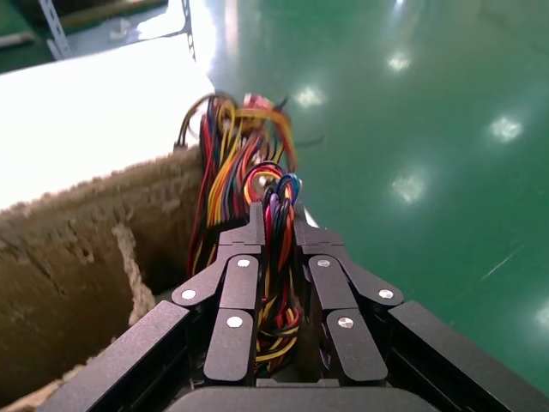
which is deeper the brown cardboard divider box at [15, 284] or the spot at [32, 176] The spot at [32, 176] is the farther one.
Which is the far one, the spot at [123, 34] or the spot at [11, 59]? The spot at [11, 59] is the farther one.
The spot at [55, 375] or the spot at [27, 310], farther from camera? Looks like the spot at [55, 375].
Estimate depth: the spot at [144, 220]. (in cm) Roughly 26.0 centimetres.
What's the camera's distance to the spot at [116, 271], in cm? Depth: 28.2 centimetres.
